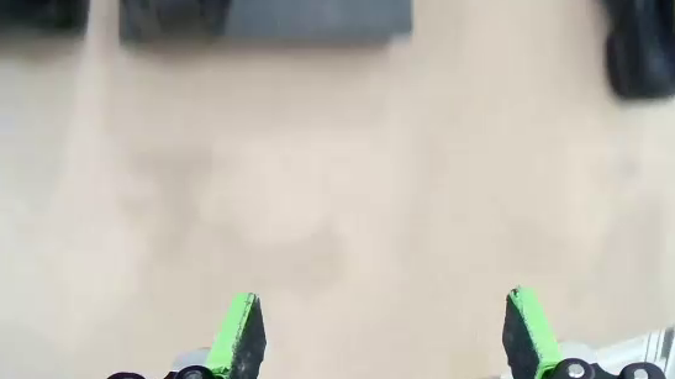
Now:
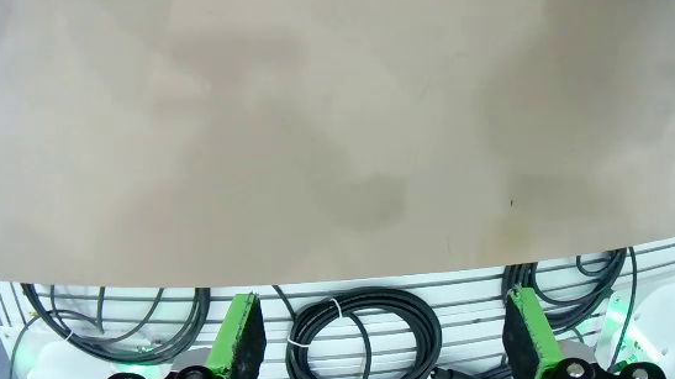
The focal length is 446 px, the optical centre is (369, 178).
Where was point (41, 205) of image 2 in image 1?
[83, 332]
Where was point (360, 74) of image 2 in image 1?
[356, 240]
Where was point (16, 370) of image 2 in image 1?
out of view
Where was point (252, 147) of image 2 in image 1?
[271, 296]
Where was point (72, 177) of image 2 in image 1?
[114, 312]
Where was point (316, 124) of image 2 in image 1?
[322, 279]
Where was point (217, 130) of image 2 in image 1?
[243, 282]
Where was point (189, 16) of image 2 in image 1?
[221, 190]
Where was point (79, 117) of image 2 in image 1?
[124, 264]
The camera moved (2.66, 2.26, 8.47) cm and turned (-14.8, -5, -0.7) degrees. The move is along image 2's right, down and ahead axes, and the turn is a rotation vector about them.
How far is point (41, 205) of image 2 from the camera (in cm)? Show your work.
Match in image 1: (83, 332)
Lens distortion: too large to triangulate
Depth ≈ 26.4 cm
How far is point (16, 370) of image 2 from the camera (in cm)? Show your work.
Match in image 1: out of view, so can't triangulate
Depth ≈ 43.0 cm
